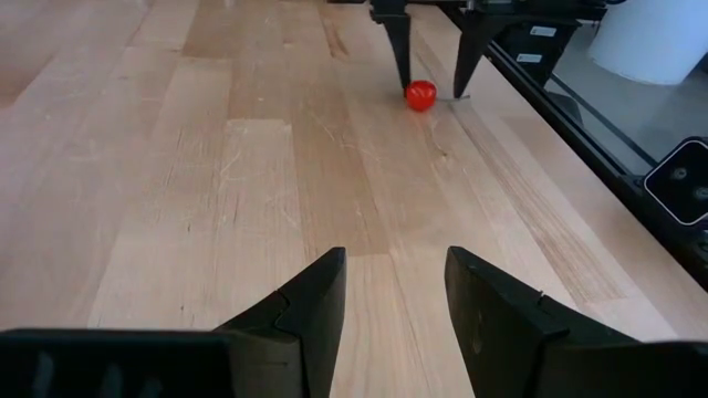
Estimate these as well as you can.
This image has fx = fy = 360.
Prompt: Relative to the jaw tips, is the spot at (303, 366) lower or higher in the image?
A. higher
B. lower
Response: B

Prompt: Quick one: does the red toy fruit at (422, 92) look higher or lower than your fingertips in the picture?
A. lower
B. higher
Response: B

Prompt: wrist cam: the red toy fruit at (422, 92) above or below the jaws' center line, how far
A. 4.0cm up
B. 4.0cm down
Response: A

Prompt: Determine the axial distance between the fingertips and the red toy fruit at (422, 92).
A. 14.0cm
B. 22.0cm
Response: B

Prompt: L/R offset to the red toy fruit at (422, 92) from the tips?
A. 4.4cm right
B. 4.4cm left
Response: A

